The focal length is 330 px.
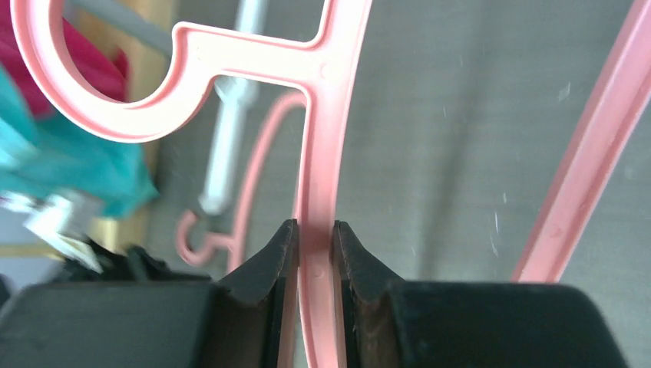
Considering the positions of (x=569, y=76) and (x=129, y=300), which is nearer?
(x=129, y=300)

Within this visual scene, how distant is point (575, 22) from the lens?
0.31 m

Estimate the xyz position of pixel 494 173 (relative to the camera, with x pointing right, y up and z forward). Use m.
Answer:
(0.171, 0.014, 0.325)

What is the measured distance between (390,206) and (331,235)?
0.800 feet

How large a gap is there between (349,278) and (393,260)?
0.29 m

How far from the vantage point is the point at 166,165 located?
552 mm

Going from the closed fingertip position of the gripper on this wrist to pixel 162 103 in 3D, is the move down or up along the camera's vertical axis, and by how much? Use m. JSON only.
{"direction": "up", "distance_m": 0.050}

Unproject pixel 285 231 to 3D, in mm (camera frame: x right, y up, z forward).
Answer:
(-14, -16, 125)

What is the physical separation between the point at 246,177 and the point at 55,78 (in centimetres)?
34.5

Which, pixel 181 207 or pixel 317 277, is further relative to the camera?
pixel 181 207

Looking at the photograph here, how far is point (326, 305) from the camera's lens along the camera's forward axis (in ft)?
0.47

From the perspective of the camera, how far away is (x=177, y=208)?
527mm

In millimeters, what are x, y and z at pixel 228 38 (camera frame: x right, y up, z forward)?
(-33, 53, 117)

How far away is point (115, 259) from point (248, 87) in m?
0.28

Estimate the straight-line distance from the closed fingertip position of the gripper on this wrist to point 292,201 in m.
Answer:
0.28

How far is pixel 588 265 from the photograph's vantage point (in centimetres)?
28.2

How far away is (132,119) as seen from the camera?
0.13m

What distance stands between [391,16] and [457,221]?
0.842 ft

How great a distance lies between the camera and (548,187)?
303 millimetres

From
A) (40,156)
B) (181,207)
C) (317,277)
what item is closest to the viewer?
(317,277)

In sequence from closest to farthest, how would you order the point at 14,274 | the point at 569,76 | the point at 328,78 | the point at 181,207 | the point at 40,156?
1. the point at 328,78
2. the point at 569,76
3. the point at 40,156
4. the point at 181,207
5. the point at 14,274

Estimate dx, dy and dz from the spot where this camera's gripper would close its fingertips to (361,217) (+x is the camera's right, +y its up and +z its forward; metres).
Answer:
(0.049, -0.016, 0.233)

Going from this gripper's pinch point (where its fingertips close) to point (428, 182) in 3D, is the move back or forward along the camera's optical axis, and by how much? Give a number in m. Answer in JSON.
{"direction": "forward", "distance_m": 0.204}

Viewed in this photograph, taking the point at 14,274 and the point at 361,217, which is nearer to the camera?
the point at 361,217

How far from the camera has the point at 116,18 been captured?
323 mm

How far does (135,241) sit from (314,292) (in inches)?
19.98

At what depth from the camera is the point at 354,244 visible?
4.32 inches
